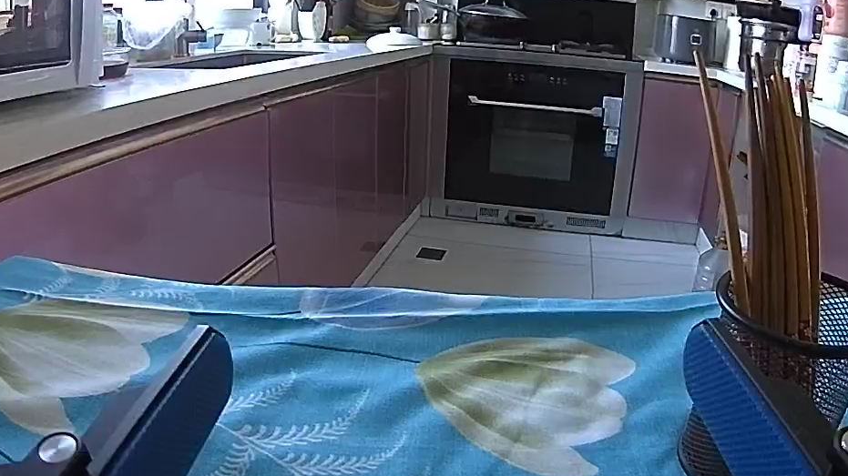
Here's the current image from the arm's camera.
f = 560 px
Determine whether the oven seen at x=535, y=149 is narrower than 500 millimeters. no
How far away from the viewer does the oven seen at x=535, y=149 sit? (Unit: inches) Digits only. 96.3
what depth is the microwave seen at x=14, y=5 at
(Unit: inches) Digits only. 23.7
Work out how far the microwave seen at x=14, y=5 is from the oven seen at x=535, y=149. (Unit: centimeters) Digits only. 209.8
